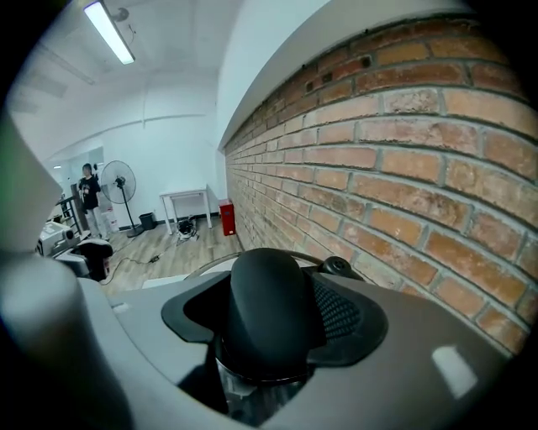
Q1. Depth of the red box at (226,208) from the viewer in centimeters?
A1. 187.8

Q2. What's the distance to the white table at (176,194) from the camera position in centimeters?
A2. 188.8

